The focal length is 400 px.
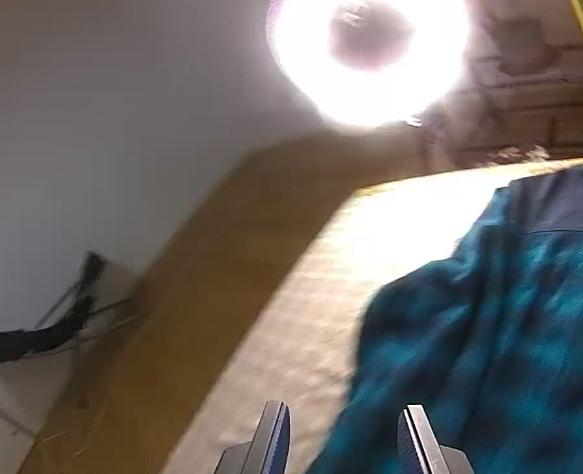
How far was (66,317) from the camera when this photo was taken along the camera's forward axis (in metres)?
1.88

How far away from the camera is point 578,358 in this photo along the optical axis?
233 mm

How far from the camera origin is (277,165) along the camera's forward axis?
218.4 cm

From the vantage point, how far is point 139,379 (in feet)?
4.91

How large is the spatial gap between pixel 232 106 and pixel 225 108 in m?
0.05

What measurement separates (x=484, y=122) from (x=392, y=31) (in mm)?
737

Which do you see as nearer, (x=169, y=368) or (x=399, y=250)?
(x=399, y=250)

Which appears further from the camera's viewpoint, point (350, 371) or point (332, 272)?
point (332, 272)

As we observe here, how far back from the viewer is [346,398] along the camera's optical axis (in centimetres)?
36.5

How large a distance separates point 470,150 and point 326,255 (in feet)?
2.34

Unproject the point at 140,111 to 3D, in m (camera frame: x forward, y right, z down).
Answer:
(2.282, -0.939, -0.798)

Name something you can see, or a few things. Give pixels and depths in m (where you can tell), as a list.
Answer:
- tan floor [177, 311]: 1.683 m
- bright ring light [372, 34]
- dark folding stand [45, 337]: 1.821 m

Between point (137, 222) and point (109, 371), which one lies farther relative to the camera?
point (137, 222)

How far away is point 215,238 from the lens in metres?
1.98

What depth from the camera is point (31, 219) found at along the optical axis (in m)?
1.99

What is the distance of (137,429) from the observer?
1.24m

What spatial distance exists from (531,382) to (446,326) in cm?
9.9

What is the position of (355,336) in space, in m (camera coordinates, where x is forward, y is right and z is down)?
(0.427, 0.070, 0.109)
